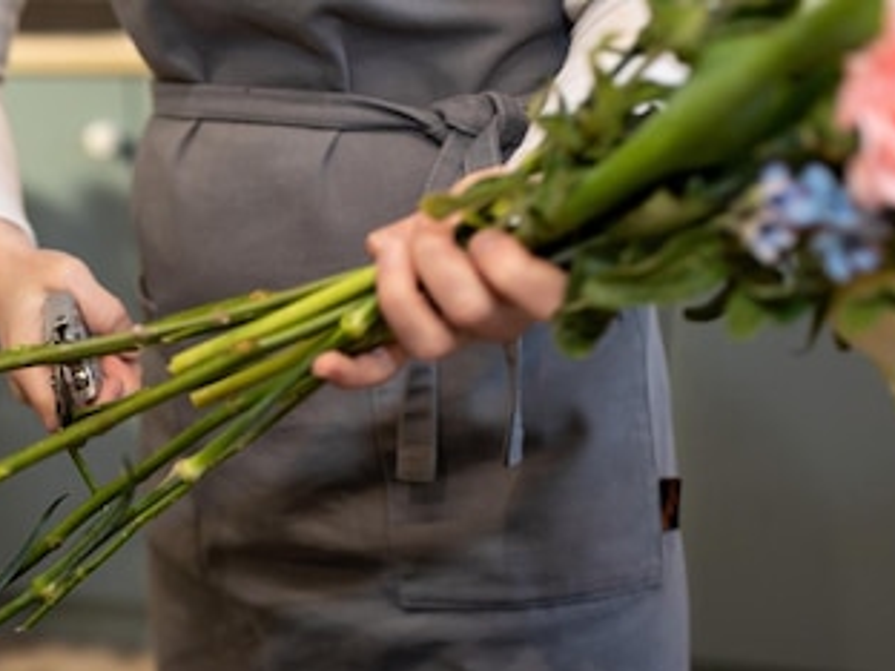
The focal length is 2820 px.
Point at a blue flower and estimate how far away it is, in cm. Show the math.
Pixel: (813, 222)
Opposite edges: (755, 196), (882, 253)
Size in pixels = sqrt((882 - 755)^2 + (253 - 196)^2) = 139 px
Actual size ≈ 7.4 cm
Depth = focal length * actual size / size in pixels = 2820 * 7.4 / 139 = 150.1 cm
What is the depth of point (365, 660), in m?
2.157
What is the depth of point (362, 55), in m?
2.066
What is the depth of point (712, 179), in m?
1.566
